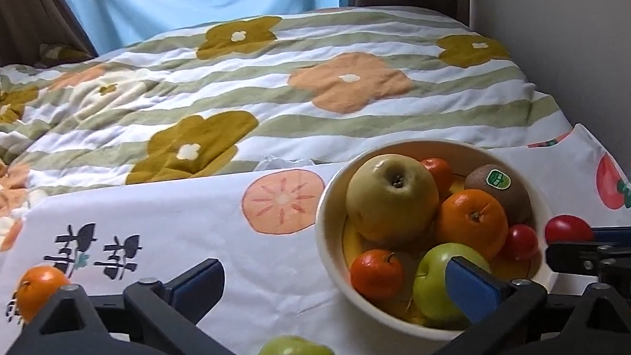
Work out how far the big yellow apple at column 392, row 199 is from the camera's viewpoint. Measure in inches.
10.3 inches
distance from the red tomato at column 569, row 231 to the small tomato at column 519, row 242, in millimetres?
73 millimetres
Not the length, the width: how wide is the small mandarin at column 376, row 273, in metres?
0.038 metres
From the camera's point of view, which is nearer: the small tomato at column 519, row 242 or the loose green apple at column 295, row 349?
the loose green apple
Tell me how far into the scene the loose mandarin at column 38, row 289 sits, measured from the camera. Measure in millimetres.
220 millimetres
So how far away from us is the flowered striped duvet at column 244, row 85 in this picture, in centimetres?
87.4 centimetres
